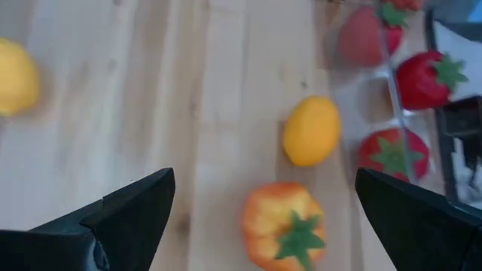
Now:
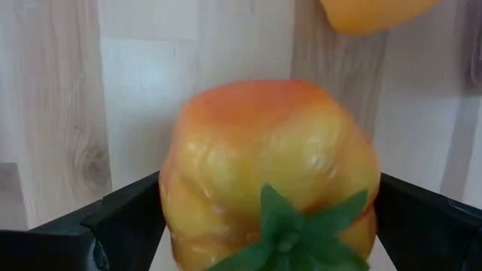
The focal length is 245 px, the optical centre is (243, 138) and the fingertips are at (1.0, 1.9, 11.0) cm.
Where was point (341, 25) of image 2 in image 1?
[297, 162]
